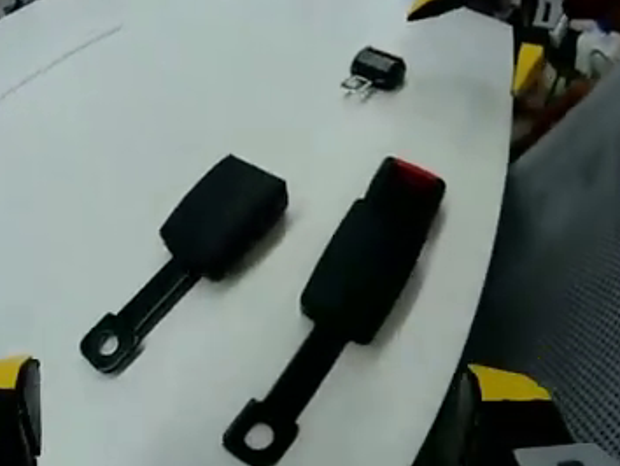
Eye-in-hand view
[request] Let me know the depth of pixel [119, 63]. Give it in m. Roughly is fine. Tell me briefly.
[reply] Roughly 0.37 metres.
[request] Is pixel [86, 333] nearer to the camera than pixel [237, 16], or the other way round? Answer in a sentence.
[reply] I'd say pixel [86, 333].
[request] What's the distance between pixel [226, 424] and pixel [340, 421]? Give it in m. Roughly is fine. Tell me briefly.
[reply] About 0.06 metres.
